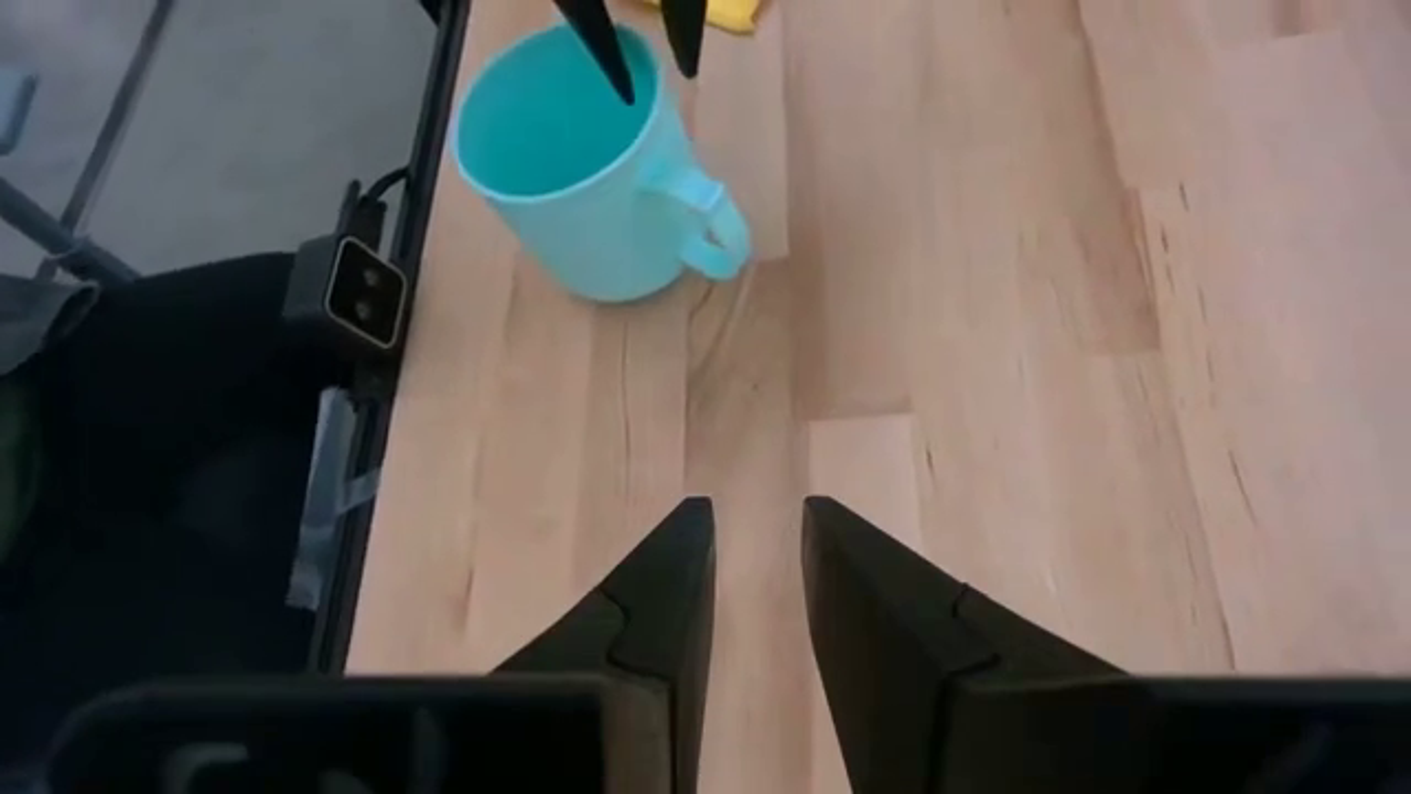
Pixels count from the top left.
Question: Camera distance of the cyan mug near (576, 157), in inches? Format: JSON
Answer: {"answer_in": 12.3}

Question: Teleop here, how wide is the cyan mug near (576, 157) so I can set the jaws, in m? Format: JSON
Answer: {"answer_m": 0.072}

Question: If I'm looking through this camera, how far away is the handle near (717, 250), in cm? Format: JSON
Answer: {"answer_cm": 29.4}

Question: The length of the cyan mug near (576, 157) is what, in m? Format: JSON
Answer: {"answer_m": 0.112}

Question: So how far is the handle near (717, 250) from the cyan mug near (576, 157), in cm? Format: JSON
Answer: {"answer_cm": 7.8}

